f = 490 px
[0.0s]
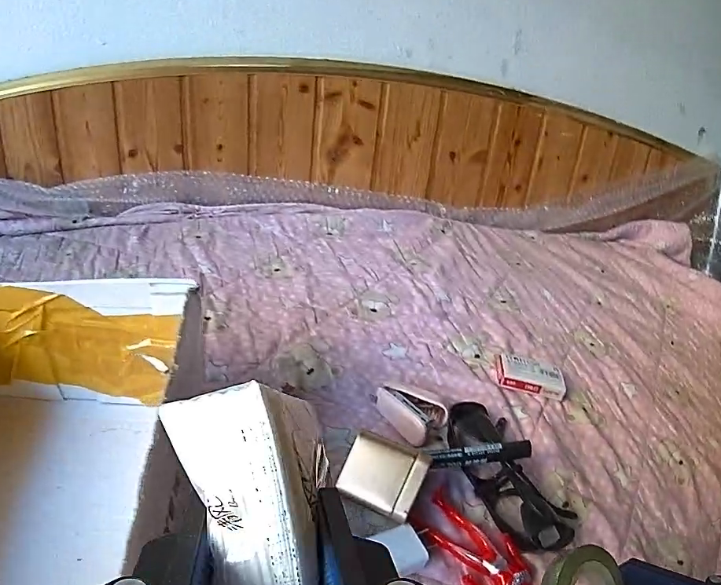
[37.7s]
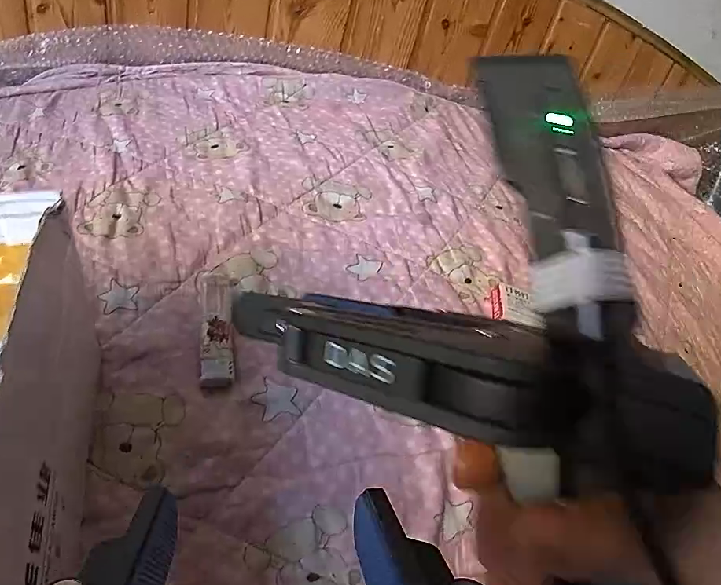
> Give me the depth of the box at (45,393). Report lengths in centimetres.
I'd say 14.4 cm.
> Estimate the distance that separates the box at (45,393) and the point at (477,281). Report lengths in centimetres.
About 32.1 cm apart.
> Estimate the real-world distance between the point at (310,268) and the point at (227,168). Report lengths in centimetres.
About 13.0 cm, straight-line.
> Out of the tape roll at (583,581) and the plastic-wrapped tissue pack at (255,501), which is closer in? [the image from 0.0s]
I'd say the plastic-wrapped tissue pack.
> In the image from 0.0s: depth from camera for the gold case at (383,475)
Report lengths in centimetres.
I'd estimate 28.5 cm.
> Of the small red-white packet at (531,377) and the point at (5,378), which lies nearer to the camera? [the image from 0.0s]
I'd say the point at (5,378).
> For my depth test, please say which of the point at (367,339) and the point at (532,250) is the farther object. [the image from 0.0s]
The point at (532,250).
